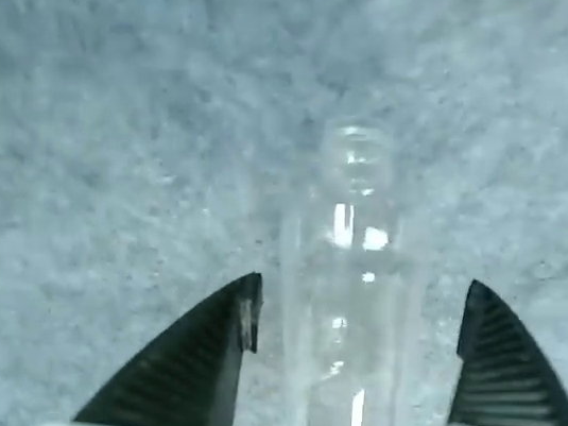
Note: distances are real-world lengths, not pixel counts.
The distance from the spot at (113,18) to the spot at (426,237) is 114 mm.
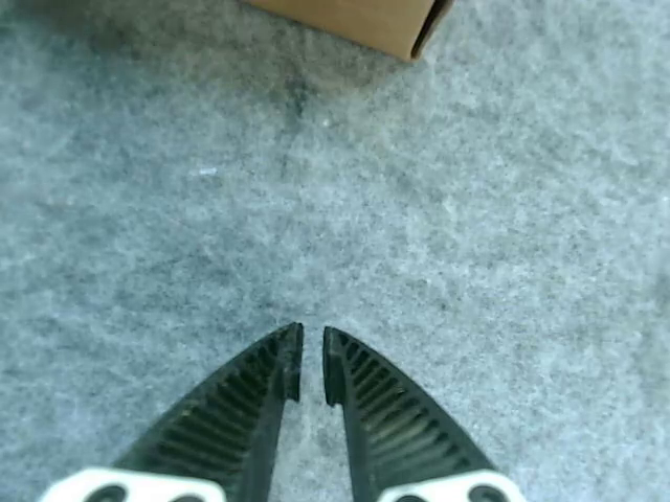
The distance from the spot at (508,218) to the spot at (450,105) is 39 mm.
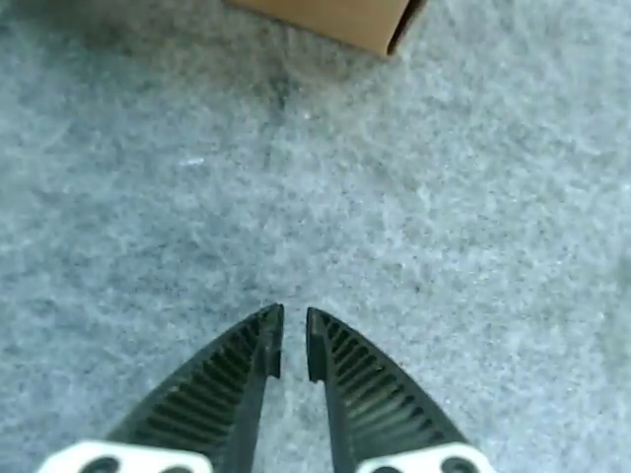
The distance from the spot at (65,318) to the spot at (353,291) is 83 mm.
